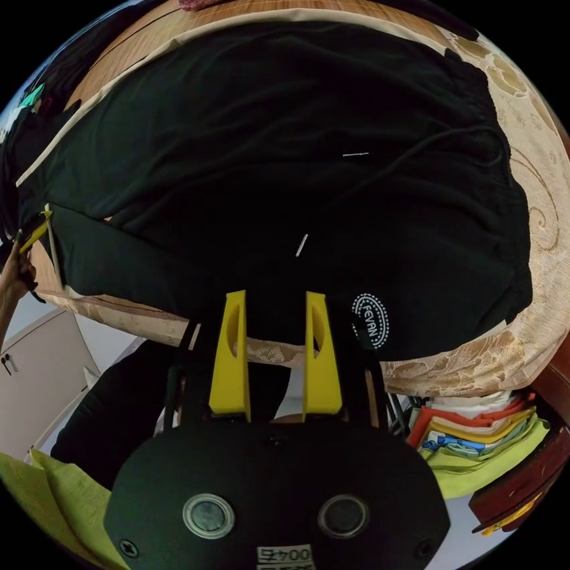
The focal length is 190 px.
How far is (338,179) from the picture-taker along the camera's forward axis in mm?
152

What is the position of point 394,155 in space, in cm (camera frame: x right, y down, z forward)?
(10.5, -12.7, 13.9)

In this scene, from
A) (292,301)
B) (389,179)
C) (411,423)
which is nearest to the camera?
(389,179)

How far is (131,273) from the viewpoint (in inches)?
8.17

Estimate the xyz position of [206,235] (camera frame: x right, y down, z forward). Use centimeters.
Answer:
(-8.5, -5.5, 18.9)

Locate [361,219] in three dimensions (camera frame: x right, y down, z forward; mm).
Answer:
(71, -63, 162)

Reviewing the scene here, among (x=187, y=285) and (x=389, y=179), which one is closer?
(x=389, y=179)

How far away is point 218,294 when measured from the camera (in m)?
0.199

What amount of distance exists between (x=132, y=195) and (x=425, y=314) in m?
0.376

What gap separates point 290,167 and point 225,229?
0.295 ft

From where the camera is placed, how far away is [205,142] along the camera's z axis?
0.159 meters

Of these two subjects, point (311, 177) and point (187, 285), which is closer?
point (311, 177)

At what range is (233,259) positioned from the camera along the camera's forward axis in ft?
0.632

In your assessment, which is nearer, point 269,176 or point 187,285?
point 269,176

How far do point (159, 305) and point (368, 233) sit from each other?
260mm

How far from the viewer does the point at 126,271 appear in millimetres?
209

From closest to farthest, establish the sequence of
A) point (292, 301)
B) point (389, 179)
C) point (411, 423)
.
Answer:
point (389, 179) → point (292, 301) → point (411, 423)

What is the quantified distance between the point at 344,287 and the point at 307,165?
0.400ft

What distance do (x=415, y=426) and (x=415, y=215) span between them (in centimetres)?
38.7

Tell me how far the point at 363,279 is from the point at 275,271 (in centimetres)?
8.9

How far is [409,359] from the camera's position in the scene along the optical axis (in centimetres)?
17.2

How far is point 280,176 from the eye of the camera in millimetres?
157

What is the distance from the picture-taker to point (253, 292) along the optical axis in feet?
0.642
